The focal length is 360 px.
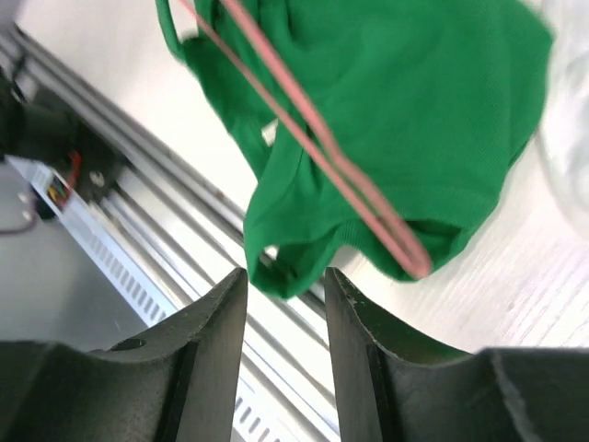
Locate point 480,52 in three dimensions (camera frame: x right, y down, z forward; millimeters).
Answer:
(110, -102, 211)

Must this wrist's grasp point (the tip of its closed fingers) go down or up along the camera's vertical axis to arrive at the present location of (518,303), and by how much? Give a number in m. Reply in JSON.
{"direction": "down", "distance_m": 0.029}

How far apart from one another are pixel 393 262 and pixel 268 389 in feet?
0.503

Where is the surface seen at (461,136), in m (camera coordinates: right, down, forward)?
(0.103, -0.054, 0.222)

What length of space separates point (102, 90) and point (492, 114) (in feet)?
1.339

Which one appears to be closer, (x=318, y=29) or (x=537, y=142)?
(x=537, y=142)

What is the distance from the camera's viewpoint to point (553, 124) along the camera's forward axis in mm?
214

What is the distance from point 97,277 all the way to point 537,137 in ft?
1.392

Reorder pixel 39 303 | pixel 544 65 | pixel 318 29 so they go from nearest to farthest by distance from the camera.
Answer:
1. pixel 544 65
2. pixel 318 29
3. pixel 39 303

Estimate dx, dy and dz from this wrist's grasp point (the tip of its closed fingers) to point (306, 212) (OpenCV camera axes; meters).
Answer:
(0.013, -0.029, 0.109)

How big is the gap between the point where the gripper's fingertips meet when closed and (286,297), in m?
0.135

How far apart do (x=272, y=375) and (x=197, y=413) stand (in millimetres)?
241

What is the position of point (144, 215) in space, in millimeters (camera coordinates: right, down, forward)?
(-155, -9, 372)

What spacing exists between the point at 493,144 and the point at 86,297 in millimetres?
421

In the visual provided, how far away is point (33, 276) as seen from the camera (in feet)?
1.480

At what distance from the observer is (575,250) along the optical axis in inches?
8.27

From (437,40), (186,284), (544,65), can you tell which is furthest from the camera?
(186,284)

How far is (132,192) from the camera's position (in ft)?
1.254

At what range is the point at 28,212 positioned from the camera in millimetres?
449

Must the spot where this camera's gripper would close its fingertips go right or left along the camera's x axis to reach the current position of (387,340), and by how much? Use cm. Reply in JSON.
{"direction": "right", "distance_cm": 2.4}

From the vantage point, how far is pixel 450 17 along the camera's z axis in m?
0.223

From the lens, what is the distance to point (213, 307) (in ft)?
0.322

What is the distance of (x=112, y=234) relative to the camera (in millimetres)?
388

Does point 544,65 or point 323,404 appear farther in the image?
point 323,404

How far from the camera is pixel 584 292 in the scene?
0.207 m

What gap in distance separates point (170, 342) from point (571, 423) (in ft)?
0.220

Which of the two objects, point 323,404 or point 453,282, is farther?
point 323,404
